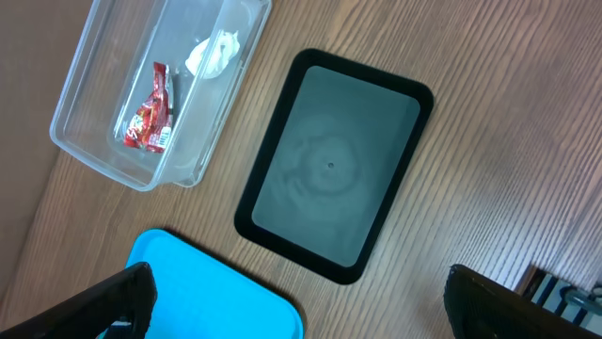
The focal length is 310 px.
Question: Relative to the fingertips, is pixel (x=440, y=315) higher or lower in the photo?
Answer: lower

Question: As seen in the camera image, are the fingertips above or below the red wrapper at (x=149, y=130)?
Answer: below

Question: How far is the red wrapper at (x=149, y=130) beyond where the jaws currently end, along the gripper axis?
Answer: 36.5 cm

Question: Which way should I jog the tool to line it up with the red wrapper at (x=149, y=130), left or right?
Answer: left

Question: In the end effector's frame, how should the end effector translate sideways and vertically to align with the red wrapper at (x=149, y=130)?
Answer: left 22.7 cm, down 6.7 cm

